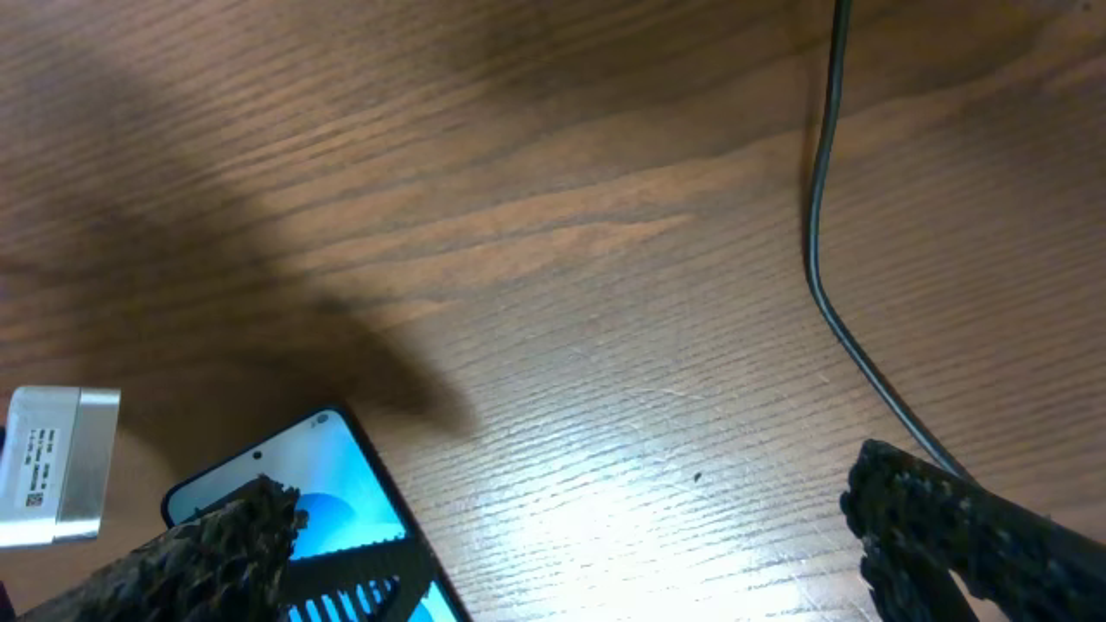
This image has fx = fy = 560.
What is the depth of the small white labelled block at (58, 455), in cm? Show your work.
True size ≈ 4.1 cm
Opposite edges: (54, 541), (62, 387)
Size in the image = √((62 − 54)² + (541 − 387)²) = 154 px
Depth = focal length × true size / size in the image = 560 × 4.1 / 154 = 14.9 cm
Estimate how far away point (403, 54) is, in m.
0.233
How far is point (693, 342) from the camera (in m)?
0.233
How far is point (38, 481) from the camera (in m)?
0.150
